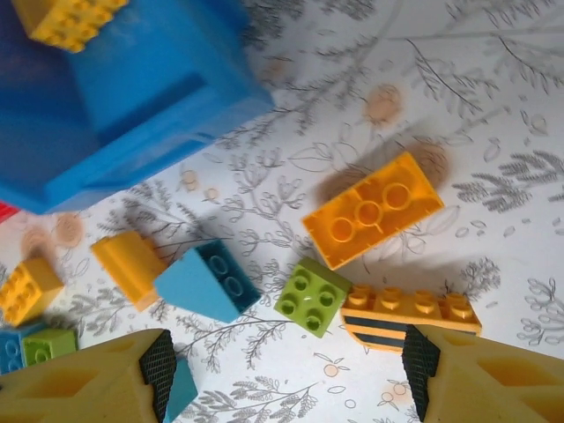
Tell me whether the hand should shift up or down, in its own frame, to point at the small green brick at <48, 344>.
Down
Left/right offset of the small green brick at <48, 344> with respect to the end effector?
Left: 7.2 inches
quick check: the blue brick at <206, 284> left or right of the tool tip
Left
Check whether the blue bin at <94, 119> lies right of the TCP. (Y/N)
N
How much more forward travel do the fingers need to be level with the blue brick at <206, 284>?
3.5 inches
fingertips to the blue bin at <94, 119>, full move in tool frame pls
Left: 5.4 inches, then up: 1.1 inches, then forward: 7.1 inches
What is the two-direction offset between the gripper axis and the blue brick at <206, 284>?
Left: 1.8 inches, then down: 1.9 inches
